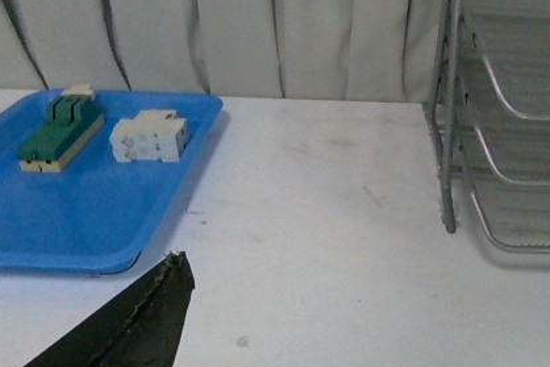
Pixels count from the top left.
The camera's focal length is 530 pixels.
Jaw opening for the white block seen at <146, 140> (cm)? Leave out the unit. 8.8
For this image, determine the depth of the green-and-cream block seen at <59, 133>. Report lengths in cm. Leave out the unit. 61.2
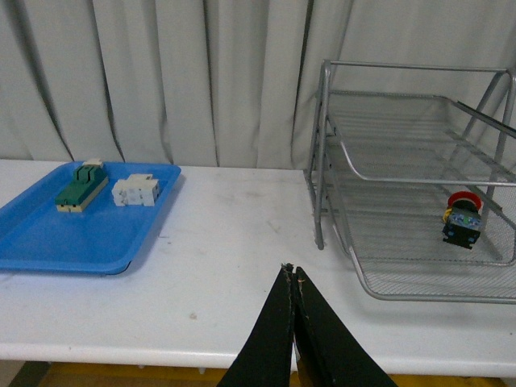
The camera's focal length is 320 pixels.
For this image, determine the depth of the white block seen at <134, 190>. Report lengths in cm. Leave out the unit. 60.5
